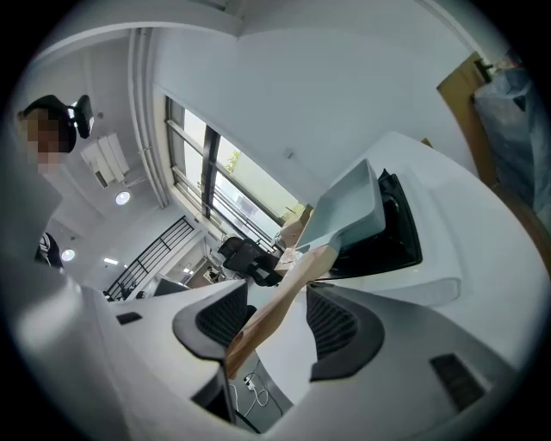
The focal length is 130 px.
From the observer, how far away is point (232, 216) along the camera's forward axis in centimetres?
348.9

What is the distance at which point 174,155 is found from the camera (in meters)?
3.197

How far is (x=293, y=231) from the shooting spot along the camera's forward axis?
1.480 metres

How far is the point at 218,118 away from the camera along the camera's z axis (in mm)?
1361

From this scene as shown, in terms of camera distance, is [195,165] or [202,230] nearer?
[195,165]

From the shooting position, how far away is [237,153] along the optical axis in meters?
2.002

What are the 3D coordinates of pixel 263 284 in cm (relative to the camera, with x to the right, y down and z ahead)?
(-16.4, 87.1, 159.0)

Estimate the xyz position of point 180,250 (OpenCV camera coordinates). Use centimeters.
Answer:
(-404.6, 135.0, 467.5)

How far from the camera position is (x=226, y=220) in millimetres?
3739

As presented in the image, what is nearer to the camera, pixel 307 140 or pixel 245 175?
pixel 307 140

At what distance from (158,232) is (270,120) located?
20.308 ft

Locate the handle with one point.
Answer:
(284,302)

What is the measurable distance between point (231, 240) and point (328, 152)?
52.76 inches

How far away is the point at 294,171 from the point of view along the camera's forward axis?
1385 mm

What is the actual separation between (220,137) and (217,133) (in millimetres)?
85

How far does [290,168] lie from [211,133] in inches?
64.86

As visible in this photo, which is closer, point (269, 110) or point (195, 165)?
point (269, 110)

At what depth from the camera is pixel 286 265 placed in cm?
129.8
